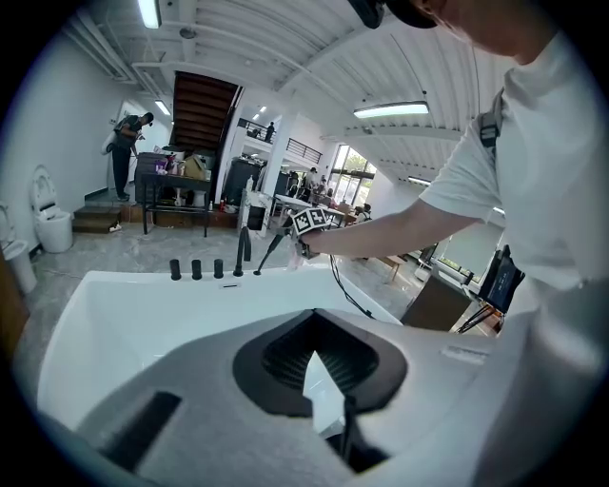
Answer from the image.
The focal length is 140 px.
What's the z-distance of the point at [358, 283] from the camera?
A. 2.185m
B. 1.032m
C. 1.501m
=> A. 2.185m
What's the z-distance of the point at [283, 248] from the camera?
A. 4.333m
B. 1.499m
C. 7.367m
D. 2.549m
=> D. 2.549m
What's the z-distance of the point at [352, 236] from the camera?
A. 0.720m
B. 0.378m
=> B. 0.378m
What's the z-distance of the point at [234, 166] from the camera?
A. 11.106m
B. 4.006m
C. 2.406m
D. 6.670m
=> C. 2.406m
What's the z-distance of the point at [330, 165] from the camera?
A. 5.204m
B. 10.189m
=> A. 5.204m
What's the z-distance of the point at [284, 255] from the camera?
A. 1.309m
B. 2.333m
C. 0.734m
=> B. 2.333m
